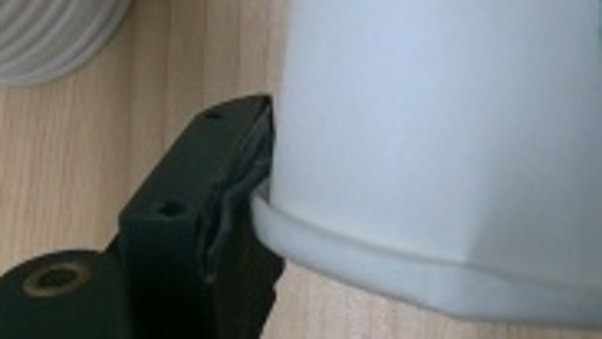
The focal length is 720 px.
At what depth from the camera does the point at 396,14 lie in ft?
0.23

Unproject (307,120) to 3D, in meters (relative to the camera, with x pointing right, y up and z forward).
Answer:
(0.001, 0.005, 0.077)

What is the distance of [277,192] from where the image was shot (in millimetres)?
82

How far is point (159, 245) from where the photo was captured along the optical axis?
0.08 m

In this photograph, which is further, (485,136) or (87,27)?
(87,27)

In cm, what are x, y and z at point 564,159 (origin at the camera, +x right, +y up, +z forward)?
(2.5, 0.1, 6.6)

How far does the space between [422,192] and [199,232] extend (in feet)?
0.08

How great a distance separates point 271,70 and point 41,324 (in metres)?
0.12

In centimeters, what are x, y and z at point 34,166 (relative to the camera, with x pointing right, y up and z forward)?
(-7.1, 0.1, 20.8)

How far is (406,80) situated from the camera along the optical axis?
6.9 centimetres

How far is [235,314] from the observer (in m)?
0.09

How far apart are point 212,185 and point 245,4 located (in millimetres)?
110

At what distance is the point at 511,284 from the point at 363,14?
0.03m

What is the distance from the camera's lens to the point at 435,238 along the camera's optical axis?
2.69 inches

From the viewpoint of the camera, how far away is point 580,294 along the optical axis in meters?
0.07

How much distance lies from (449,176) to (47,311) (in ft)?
0.13

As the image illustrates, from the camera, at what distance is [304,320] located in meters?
0.17

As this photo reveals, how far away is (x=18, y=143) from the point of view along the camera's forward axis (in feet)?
0.69

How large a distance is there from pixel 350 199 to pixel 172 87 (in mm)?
127

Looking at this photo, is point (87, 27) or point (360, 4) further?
point (87, 27)
